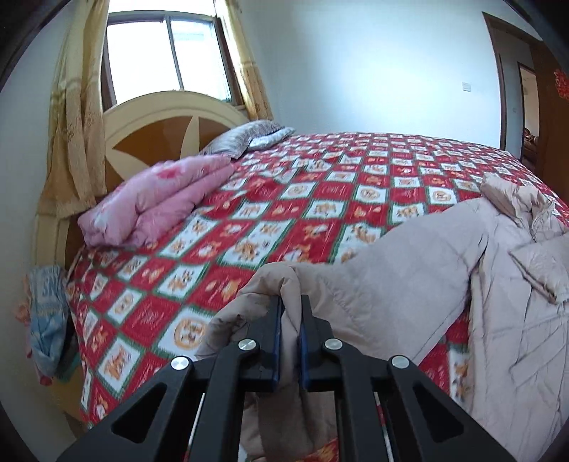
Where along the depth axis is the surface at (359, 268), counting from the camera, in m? about 0.254 meters
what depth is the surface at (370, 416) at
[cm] about 4.0 centimeters
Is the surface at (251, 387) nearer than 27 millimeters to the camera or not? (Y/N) N
